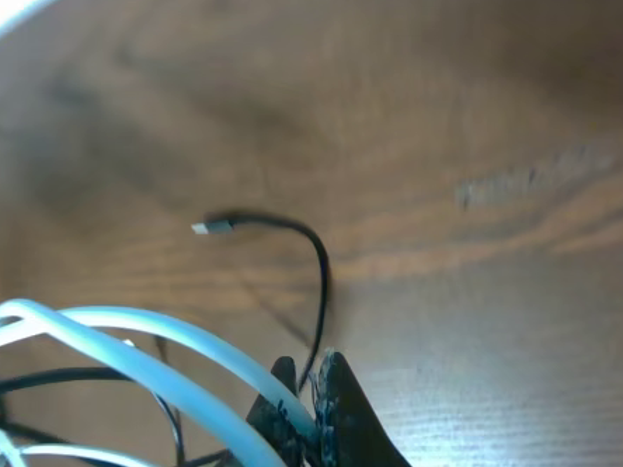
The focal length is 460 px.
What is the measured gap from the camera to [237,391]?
336mm

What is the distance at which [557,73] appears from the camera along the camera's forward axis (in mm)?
263

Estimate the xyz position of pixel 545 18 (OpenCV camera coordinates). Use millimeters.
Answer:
(136, -125, 267)

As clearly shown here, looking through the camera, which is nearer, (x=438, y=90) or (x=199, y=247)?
(x=438, y=90)

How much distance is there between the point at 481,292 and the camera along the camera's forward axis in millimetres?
272

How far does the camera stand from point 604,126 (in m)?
0.25

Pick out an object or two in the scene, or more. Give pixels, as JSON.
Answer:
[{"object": "black cable", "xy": [324, 275]}, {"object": "white cable", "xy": [122, 324]}]

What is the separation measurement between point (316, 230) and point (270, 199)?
1.75 inches

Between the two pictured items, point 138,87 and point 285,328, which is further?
point 138,87

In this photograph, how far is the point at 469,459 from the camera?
268 mm

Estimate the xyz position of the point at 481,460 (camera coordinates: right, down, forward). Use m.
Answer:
(0.099, 0.133, 0.265)

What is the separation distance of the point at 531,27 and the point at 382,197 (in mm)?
132

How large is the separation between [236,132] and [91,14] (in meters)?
0.22

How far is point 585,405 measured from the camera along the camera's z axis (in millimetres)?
246

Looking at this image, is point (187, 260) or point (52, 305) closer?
point (187, 260)

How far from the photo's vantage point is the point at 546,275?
258 mm

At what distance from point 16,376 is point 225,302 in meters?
0.27

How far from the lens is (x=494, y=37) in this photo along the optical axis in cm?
27.8
